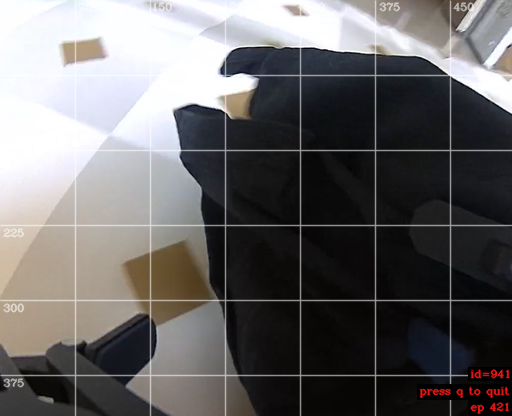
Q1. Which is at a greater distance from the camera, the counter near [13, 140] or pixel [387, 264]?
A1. the counter near [13, 140]

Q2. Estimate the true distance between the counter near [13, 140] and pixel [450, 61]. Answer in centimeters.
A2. about 82.4 centimeters

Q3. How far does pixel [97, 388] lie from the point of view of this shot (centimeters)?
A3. about 7.1 centimeters

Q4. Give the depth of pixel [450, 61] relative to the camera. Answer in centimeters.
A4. about 73.4 centimeters

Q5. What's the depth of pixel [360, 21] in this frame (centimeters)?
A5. about 69.9 centimeters

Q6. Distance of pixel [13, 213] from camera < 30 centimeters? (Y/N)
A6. Y

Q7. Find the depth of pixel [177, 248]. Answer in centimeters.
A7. about 23.2 centimeters

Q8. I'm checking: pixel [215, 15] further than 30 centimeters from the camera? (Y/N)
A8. Y

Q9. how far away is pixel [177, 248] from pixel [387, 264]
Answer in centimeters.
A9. about 14.0 centimeters

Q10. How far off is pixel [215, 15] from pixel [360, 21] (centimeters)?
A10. about 34.1 centimeters

